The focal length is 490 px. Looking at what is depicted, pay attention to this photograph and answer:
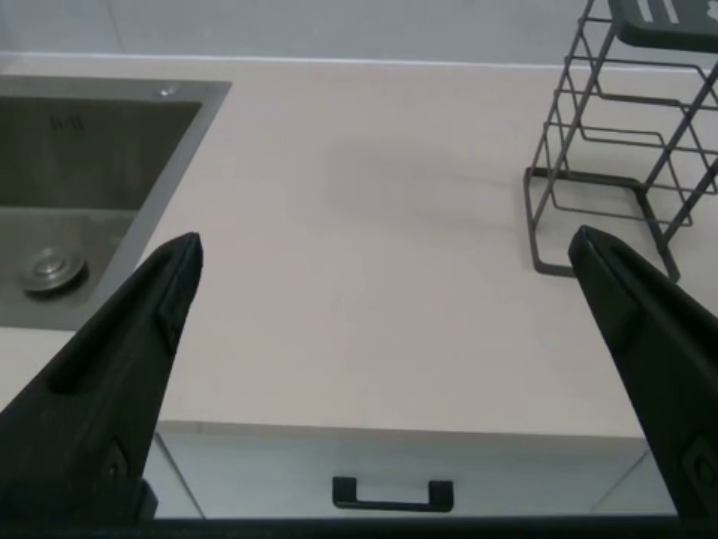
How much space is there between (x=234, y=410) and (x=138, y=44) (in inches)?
25.17

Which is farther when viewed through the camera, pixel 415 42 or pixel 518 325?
pixel 415 42

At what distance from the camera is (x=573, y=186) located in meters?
0.525

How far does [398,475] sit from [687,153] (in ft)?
1.665

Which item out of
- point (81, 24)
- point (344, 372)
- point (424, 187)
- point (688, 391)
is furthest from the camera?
point (81, 24)

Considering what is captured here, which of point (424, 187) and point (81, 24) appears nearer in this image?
point (424, 187)

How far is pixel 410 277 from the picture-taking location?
42.4 cm

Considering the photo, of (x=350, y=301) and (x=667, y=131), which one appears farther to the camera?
(x=667, y=131)

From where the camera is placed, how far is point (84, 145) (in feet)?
2.202

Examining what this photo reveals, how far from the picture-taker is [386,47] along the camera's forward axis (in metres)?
0.742

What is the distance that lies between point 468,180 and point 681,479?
1.525 feet

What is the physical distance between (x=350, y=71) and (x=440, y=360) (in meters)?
0.509

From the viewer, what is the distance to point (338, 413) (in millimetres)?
332

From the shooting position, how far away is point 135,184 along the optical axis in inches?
27.49

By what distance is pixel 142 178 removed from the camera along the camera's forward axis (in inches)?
27.28

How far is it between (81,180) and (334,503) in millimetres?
574

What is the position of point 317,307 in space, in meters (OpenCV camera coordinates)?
(-0.033, 0.031, 0.398)

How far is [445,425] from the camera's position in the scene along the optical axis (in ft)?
1.074

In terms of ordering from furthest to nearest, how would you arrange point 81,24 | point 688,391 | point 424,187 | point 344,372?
point 81,24 → point 424,187 → point 344,372 → point 688,391

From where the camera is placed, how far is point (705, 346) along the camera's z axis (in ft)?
0.291

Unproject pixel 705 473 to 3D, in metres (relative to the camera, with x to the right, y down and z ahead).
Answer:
(0.058, 0.034, 0.081)

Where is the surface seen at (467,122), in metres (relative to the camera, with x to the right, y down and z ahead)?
(0.137, -0.186, 0.622)

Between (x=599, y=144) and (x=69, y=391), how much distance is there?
0.640m
